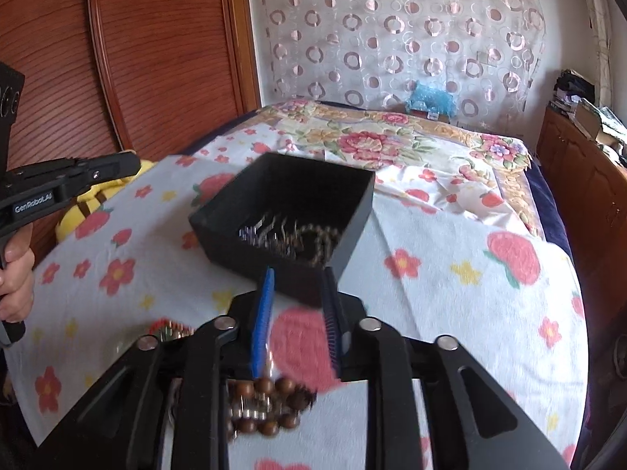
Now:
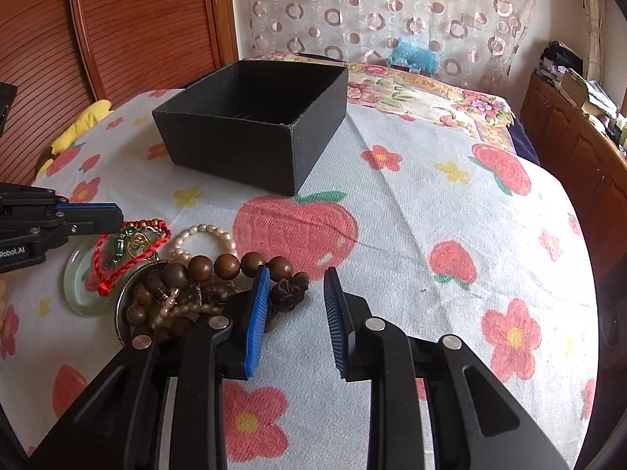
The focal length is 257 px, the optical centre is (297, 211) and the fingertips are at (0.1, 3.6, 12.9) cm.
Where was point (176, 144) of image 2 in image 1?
[213, 250]
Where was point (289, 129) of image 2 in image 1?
[323, 272]
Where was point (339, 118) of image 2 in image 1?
[365, 217]
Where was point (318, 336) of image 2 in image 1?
[338, 429]
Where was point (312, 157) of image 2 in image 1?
[340, 273]
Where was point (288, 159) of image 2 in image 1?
[321, 289]
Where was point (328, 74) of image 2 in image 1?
[357, 180]
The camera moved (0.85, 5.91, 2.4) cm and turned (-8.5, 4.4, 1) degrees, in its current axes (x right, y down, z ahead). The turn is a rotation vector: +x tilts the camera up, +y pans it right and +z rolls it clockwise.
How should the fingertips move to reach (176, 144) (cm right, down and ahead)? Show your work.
Same point in image 1: (213, 250)
Lens distortion: too large to triangulate
Estimated depth ≈ 19.2 cm
Right of the camera ≈ -10.1 cm
Down from the camera ≈ -5.6 cm
From the fingertips = (right, down, depth) - fingertips = (-10.1, -5.6, 19.2) - (0.1, 3.6, 12.9) = (-10.2, -9.2, 6.3) cm
Between the fingers? no
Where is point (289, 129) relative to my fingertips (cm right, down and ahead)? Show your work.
Same point in image 1: (323, 272)
Lens distortion: small
Without the rotation = (323, 272) rotated by (8.5, -4.4, -1) degrees = (303, 232)
Disparity in y = 232 - 129 = 103 px
Pixels from centre = 232 - 211 = 21 px
Depth = (focal length * move down - pixels from centre * move ahead) / disparity = (257 * 5.91 - 21 * 2.4) / 103 = (1518.87 - 50.4) / 103 = 1468.47 / 103 = 14.3 cm
Right of the camera ≈ -0.5 cm
Down from the camera ≈ -4.8 cm
From the fingertips = (right, down, depth) - fingertips = (-0.5, -4.8, 14.3) - (0.1, 3.6, 12.9) = (-0.6, -8.4, 1.4) cm
Between the fingers? no
